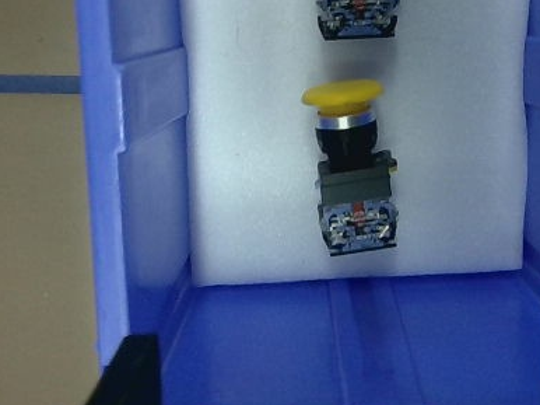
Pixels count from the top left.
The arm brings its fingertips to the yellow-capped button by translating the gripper 0 cm left, 5 cm up and 12 cm forward.
